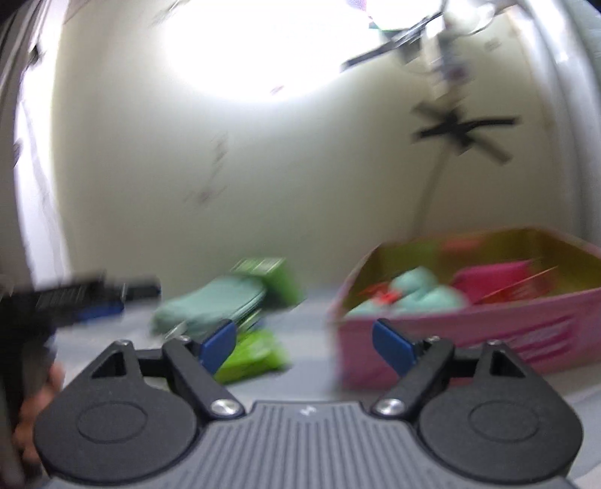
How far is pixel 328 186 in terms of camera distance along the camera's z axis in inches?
18.66

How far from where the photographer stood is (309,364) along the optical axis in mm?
265

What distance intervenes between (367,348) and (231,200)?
1.310 feet

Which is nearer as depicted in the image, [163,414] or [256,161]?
[163,414]

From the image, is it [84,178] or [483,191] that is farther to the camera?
[84,178]

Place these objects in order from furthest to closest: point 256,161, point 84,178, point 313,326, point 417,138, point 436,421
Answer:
1. point 84,178
2. point 256,161
3. point 417,138
4. point 313,326
5. point 436,421

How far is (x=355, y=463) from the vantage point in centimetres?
4.0

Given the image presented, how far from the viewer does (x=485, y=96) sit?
1.244ft

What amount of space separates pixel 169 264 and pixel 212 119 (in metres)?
0.322

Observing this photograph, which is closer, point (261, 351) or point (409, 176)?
point (261, 351)

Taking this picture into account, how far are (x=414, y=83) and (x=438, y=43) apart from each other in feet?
0.310

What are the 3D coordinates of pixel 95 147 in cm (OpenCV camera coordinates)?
(-55.4, -29.5, 52.7)

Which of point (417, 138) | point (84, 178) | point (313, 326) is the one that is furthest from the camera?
point (84, 178)

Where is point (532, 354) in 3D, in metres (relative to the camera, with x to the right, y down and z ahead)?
(0.174, 0.073, 0.155)

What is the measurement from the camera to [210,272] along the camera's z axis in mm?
553

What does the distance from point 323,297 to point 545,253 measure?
375 mm

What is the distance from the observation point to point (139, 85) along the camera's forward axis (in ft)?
1.546

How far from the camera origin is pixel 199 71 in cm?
44.9

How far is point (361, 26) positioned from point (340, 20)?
0.140 ft

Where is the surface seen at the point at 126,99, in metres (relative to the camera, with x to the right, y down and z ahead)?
(-0.440, -0.390, 0.484)

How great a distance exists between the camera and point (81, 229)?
59.8cm

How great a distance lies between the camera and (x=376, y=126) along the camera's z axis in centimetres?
43.4

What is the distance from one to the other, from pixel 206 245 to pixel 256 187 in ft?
0.520
